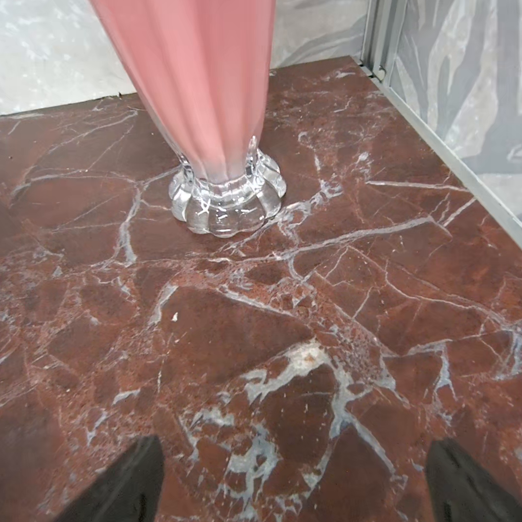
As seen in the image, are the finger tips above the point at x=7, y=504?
Yes
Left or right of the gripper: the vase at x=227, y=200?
Left
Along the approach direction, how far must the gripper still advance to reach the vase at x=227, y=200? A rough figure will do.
17 centimetres
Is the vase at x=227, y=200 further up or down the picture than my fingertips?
Up
